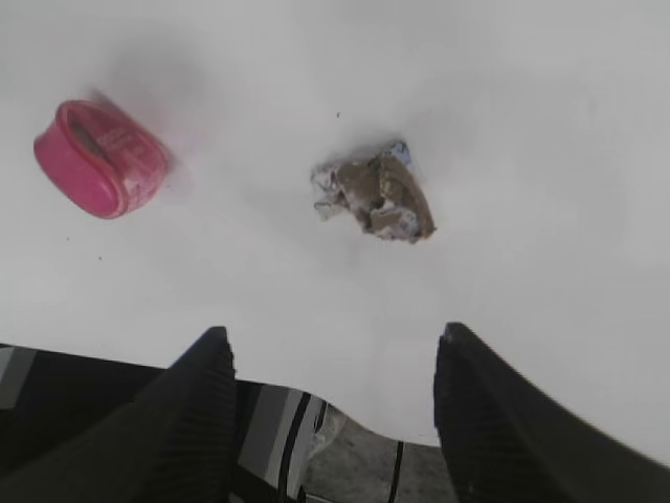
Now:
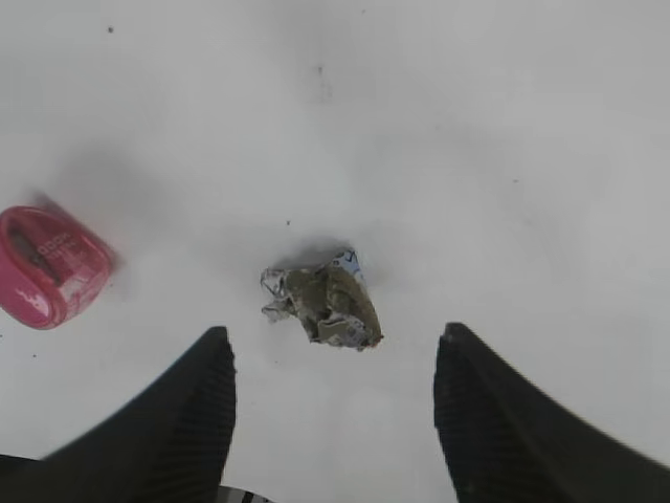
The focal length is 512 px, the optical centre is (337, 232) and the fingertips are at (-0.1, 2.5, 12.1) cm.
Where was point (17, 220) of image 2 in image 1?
[75, 112]
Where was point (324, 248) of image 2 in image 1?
[375, 141]
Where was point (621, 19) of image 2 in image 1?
out of view
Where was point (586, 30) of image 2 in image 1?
out of view
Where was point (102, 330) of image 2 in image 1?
[162, 231]
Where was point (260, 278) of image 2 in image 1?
[310, 175]
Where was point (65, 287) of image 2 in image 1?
[126, 180]
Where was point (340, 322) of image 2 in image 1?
[393, 211]
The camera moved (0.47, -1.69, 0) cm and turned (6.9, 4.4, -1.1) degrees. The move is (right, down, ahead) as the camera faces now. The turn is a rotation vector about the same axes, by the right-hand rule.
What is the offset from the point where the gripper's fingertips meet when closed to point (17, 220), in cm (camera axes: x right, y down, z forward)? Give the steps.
In image 1: (75, 112)
Lens distortion: small
Without the rotation = (75, 112) rotated by (-6.9, -4.4, 1.1) degrees = (32, 166)
Shift in y = 166 - 220 = -54 px
Pixels from centre = 166 - 232 = -66 px
Depth = (focal length * move down - pixels from centre * move ahead) / shift = (512 * (-1.69) - (-66) * 0) / (-54) = (-865.28 - 0) / (-54) = -865.28 / (-54) = 16.0 cm
Right of the camera = (x - centre x) * depth / focal length = (17 - 337) * 16.0 / 512 = -10.0 cm
Down from the camera = (y - centre y) * depth / focal length = (220 - 232) * 16.0 / 512 = -0.4 cm
Offset = (right, down, depth) - fingertips = (-10.0, -0.4, 16.0) - (-0.1, 2.5, 12.1) = (-9.9, -2.9, 3.9) cm
Between the fingers? no
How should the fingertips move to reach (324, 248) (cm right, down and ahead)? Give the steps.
In image 1: (375, 141)
Lens distortion: small
Without the rotation = (375, 141) rotated by (-6.9, -4.4, 1.1) degrees = (336, 204)
Shift in y = 204 - 248 = -44 px
Pixels from centre = 204 - 232 = -28 px
Depth = (focal length * move down - pixels from centre * move ahead) / shift = (512 * (-1.69) - (-28) * 0) / (-44) = (-865.28 - 0) / (-44) = -865.28 / (-44) = 19.7 cm
Right of the camera = (x - centre x) * depth / focal length = (324 - 337) * 19.7 / 512 = -0.5 cm
Down from the camera = (y - centre y) * depth / focal length = (248 - 232) * 19.7 / 512 = 0.6 cm
Offset = (right, down, depth) - fingertips = (-0.5, 0.6, 19.7) - (-0.1, 2.5, 12.1) = (-0.4, -1.9, 7.6) cm
Between the fingers? no
